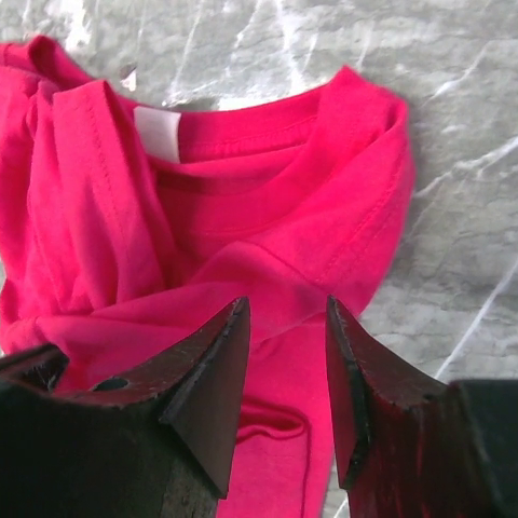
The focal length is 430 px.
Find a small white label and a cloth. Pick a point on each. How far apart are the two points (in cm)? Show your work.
Small white label: pixel (157, 124), depth ≈ 21.1 cm
Cloth: pixel (125, 245), depth ≈ 20.5 cm
Difference in the image plane ≈ 6.2 cm
Depth difference = 21.1 − 20.5 = 0.6 cm
Distance = √(difference in the image plane² + depth difference²) = √(6.2² + 0.6²) = 6.2 cm
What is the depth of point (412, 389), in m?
0.07
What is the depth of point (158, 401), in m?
0.06
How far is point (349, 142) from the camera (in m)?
0.19
